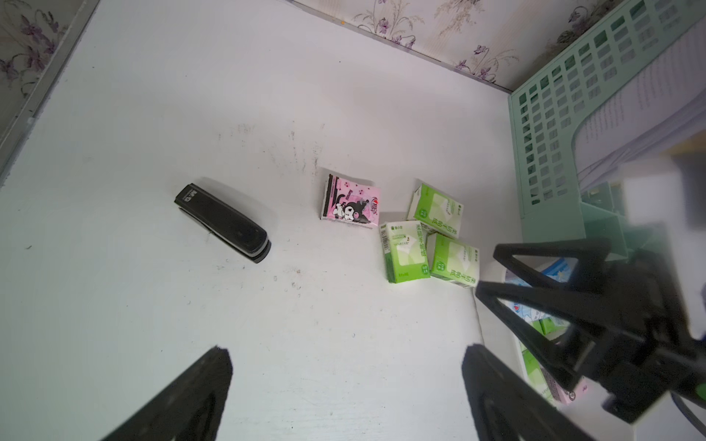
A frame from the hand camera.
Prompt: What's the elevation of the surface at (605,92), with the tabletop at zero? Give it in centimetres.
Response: about 14 centimetres

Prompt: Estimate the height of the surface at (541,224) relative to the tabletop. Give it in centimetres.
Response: about 3 centimetres

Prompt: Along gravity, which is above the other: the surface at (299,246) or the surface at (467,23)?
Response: the surface at (467,23)

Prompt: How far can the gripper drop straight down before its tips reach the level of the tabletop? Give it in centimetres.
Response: about 21 centimetres

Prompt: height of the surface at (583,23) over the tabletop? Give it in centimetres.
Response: about 12 centimetres

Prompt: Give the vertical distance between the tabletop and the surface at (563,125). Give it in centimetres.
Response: about 9 centimetres

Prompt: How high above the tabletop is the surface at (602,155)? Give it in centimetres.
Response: about 13 centimetres

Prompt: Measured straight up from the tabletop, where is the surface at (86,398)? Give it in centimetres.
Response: about 0 centimetres

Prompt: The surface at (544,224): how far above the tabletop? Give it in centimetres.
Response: about 4 centimetres

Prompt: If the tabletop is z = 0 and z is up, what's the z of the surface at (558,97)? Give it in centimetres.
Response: about 8 centimetres

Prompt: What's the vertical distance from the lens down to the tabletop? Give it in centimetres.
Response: about 31 centimetres

